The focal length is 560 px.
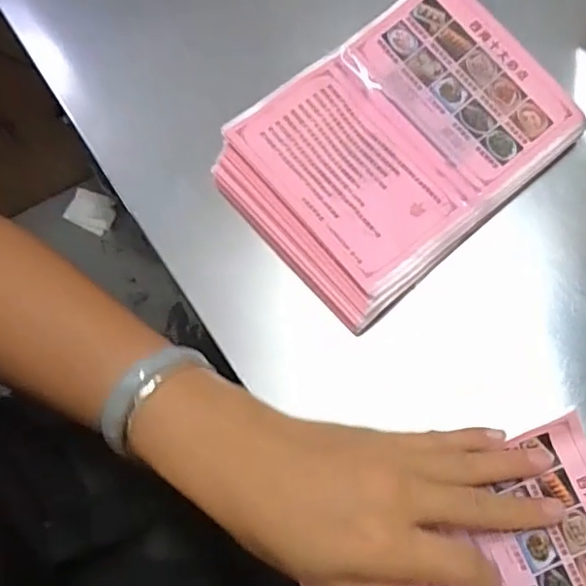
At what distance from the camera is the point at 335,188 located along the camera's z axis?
1.031 ft

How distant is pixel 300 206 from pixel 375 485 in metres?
0.15

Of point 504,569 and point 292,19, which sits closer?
point 504,569

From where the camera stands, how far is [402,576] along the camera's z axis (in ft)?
0.71

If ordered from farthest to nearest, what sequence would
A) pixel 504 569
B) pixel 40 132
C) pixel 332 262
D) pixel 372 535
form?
pixel 40 132 > pixel 332 262 > pixel 504 569 > pixel 372 535

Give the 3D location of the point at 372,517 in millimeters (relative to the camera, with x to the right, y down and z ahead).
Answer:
(33, 93, 219)

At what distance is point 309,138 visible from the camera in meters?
0.33

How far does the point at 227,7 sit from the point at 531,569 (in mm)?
712

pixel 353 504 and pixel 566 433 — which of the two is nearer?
pixel 353 504

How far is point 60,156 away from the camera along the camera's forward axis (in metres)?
1.15

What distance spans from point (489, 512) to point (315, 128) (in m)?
0.23

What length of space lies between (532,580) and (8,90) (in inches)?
42.23

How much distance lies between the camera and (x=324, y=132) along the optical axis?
326 mm

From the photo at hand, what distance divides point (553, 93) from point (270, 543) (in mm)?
277

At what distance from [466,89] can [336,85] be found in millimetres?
73

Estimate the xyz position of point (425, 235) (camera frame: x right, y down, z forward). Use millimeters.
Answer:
(72, -29, 295)

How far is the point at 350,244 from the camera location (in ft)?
0.99

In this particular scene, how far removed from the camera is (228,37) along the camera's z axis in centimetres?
79.1

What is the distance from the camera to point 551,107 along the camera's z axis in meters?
0.31

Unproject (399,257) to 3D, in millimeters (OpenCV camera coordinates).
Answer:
(57, -18, 293)

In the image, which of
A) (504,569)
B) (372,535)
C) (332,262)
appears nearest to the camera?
(372,535)

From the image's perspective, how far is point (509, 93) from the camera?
315 mm

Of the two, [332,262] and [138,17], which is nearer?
[332,262]
